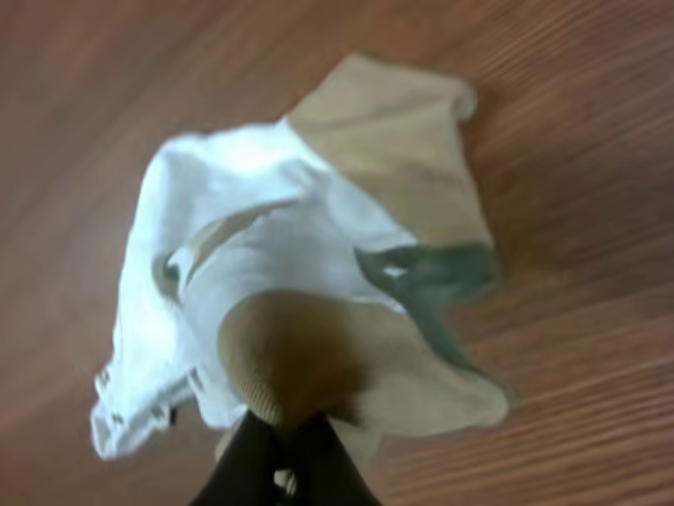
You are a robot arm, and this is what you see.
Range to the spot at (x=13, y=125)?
36.0 centimeters

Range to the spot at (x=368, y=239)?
24.4 centimeters

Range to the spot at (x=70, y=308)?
35.9 centimeters

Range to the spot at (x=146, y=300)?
29.7 centimeters

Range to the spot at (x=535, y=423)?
23.6 centimeters

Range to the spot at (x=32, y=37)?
33.8 centimeters

